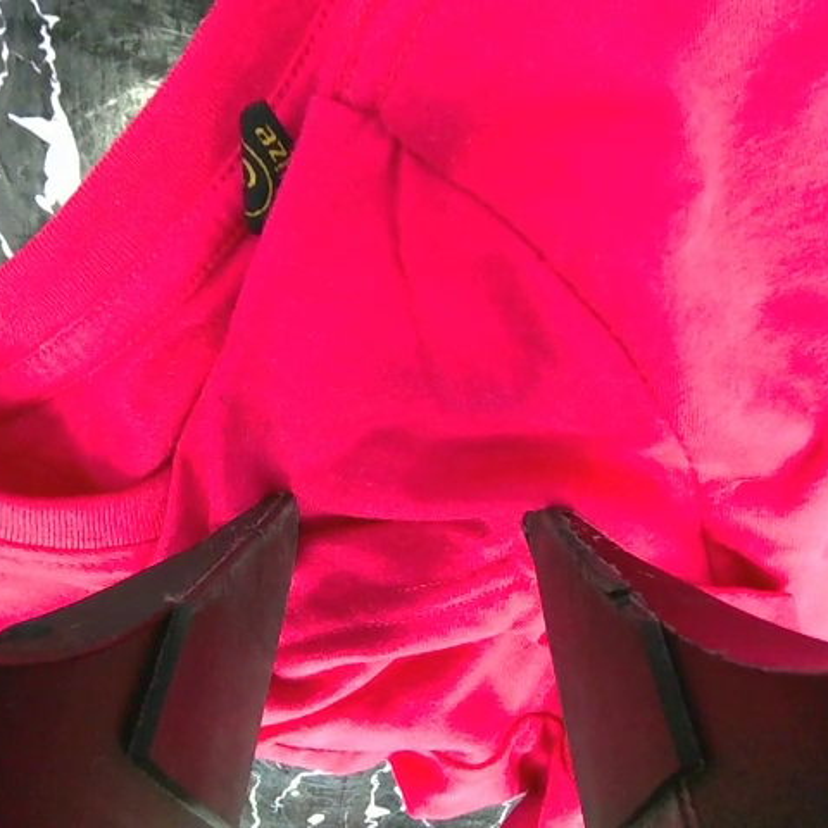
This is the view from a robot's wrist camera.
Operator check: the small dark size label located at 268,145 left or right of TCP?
left

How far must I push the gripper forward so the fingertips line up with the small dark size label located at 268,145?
about 1.8 cm

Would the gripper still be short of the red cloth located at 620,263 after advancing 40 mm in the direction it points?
no

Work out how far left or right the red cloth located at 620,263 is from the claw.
3.7 cm right

